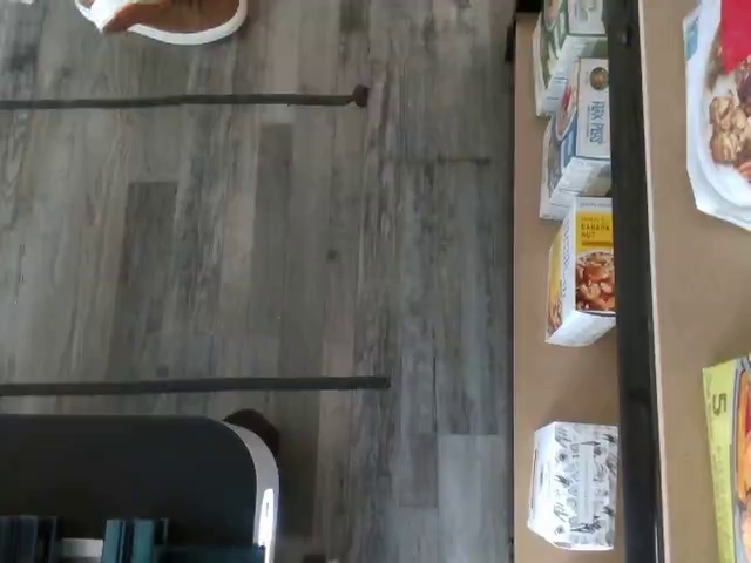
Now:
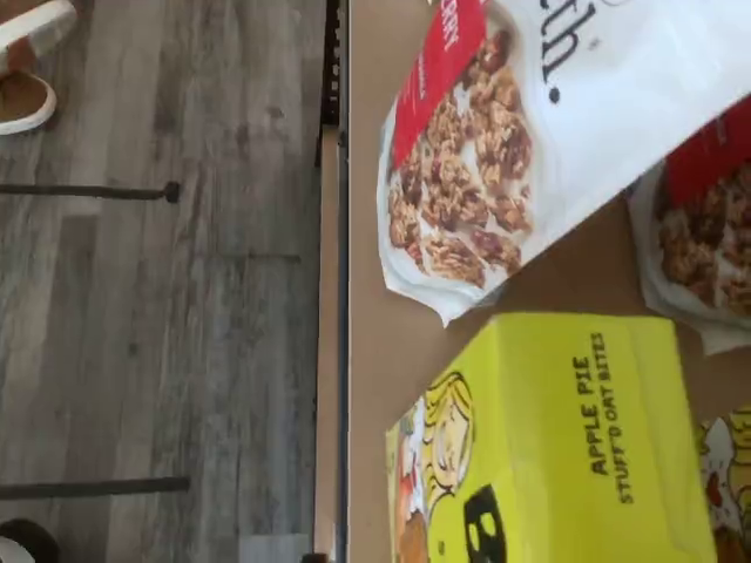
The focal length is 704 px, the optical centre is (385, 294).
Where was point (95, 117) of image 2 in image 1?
[284, 22]
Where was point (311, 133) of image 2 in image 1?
[500, 22]
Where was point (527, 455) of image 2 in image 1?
out of view
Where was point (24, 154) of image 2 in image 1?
[220, 63]
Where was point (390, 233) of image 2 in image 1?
[711, 148]
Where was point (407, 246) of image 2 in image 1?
[739, 164]
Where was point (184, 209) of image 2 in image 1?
[373, 113]
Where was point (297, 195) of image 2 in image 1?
[486, 92]
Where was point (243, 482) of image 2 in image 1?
[439, 384]
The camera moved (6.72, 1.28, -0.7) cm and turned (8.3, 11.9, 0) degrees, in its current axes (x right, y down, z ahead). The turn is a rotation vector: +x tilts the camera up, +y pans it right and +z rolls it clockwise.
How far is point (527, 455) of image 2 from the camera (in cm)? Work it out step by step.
Same point in image 1: out of view, so can't triangulate
Depth by eye ≈ 16.4 cm
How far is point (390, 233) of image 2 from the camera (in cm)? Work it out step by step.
Same point in image 1: (711, 148)
Lens distortion: small
With the camera's turn undone = (711, 148) rotated by (-8.3, -11.9, 0) degrees = (543, 259)
Disparity in x = 543 - 390 = 153 px
Pixels from centre = 543 - 385 = 158 px
Depth = (focal length · move right - pixels from centre · move ahead) / disparity = (704 · 6.72 - 158 · (-0.7)) / 153 = (4730.88 - (-110.6)) / 153 = 4841.48 / 153 = 31.6 cm
